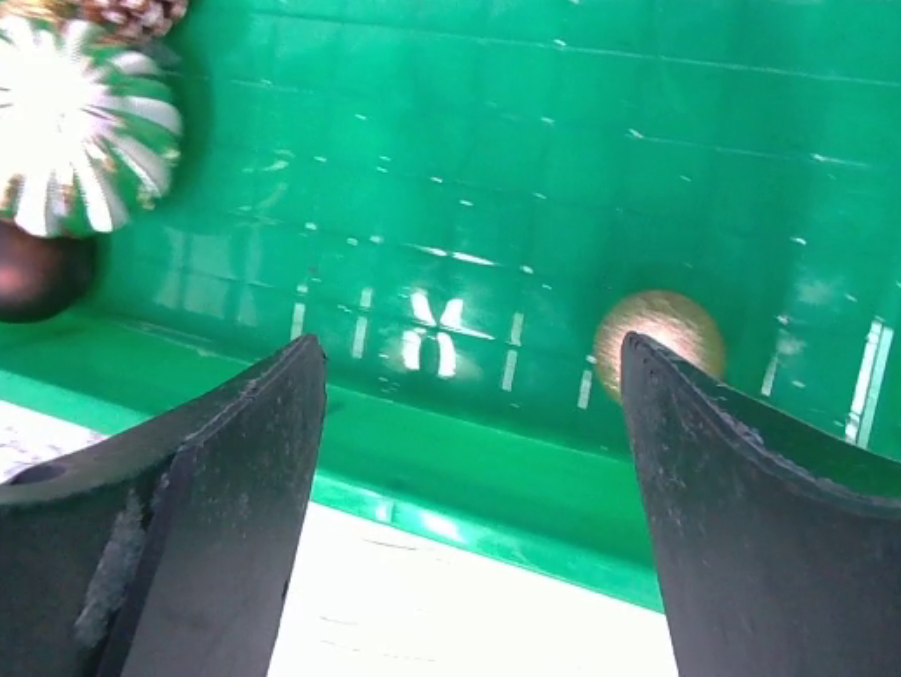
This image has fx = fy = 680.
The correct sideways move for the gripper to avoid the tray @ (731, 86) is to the left.
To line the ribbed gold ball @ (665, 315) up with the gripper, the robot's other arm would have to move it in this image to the left.
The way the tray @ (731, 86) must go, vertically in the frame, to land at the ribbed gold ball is down.
